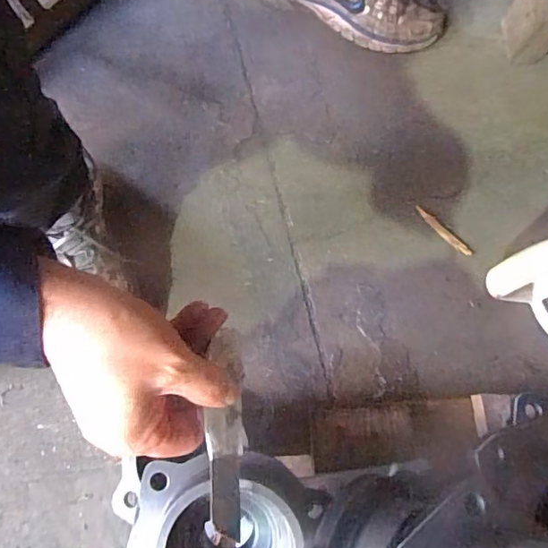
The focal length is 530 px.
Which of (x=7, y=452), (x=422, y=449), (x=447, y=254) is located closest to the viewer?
(x=422, y=449)

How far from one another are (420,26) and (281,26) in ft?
0.578

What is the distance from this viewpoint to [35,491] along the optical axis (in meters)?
0.518

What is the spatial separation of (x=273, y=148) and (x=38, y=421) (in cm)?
40.6

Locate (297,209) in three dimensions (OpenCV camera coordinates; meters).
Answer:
(0.026, -0.076, 0.617)

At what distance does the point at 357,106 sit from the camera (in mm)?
660

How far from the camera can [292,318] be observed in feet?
1.900

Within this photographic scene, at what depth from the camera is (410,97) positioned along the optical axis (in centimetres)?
67.4

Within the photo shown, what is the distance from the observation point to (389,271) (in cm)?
60.0

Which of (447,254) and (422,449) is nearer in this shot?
(422,449)

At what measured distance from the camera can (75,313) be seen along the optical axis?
0.236 m

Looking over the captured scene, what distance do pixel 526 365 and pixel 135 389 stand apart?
0.473 m

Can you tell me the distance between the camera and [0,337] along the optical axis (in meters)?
0.242

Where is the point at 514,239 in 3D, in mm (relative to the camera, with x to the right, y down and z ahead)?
(271, -40, 616)

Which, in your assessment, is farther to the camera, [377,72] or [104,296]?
[377,72]

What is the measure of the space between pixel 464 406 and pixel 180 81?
0.505 m

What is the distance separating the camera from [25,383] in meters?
0.549

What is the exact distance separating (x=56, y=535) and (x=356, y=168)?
51.2cm

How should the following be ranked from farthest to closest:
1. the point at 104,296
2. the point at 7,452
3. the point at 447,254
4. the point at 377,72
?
the point at 377,72 > the point at 447,254 > the point at 7,452 > the point at 104,296

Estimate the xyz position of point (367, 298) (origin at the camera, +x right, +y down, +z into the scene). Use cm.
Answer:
(10.1, 2.6, 58.7)

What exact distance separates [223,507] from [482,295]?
1.376 feet

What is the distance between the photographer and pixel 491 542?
0.844 ft

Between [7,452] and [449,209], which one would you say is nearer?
[7,452]
